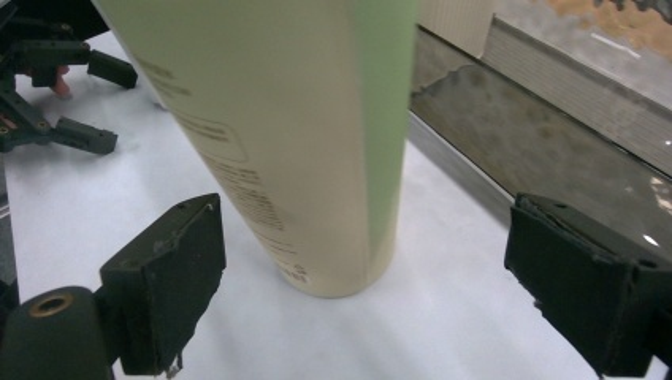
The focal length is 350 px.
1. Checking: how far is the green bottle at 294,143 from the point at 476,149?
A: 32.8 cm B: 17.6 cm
B
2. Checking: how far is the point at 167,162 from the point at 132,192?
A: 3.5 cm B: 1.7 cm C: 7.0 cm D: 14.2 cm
A
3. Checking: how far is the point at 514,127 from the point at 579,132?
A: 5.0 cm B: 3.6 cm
B
